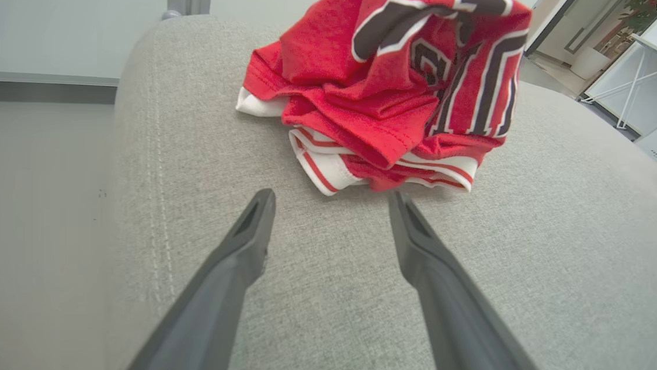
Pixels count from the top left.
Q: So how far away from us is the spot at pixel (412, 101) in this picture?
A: about 15.0cm
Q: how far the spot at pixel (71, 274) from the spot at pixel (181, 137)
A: about 36.6cm
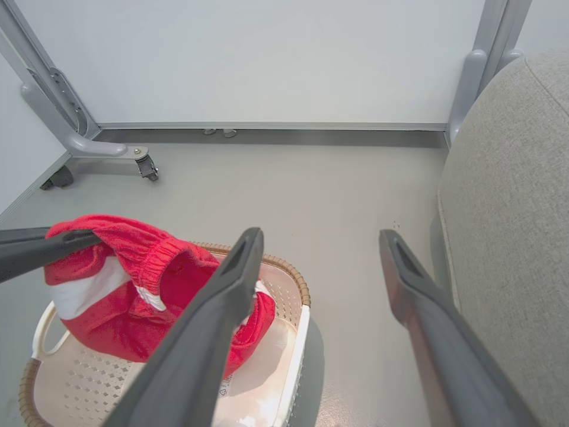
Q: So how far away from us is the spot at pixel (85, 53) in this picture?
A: about 69.1cm
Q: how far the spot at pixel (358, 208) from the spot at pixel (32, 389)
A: about 54.6cm
